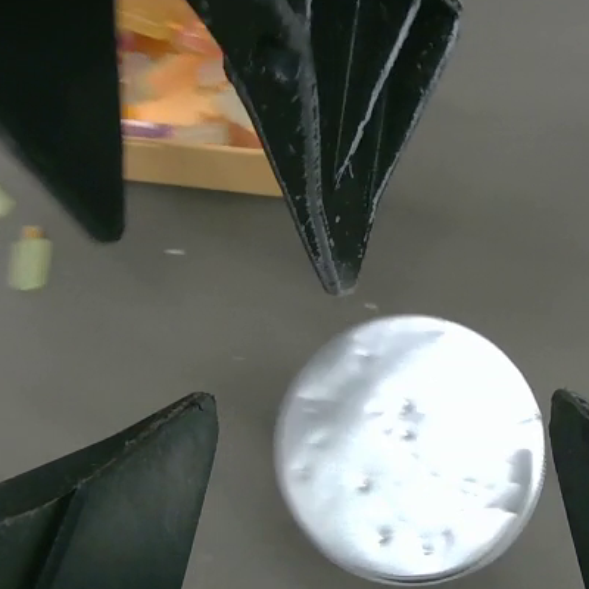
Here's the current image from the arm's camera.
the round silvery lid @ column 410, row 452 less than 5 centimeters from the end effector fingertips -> yes
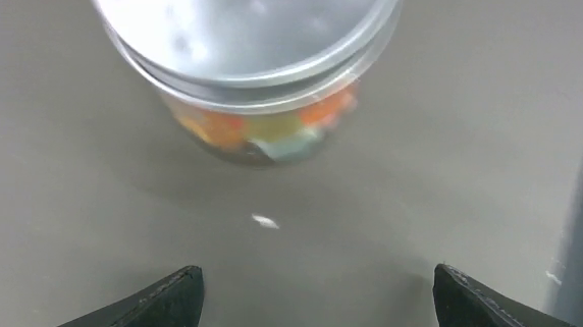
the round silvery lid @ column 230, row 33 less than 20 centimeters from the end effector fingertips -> yes
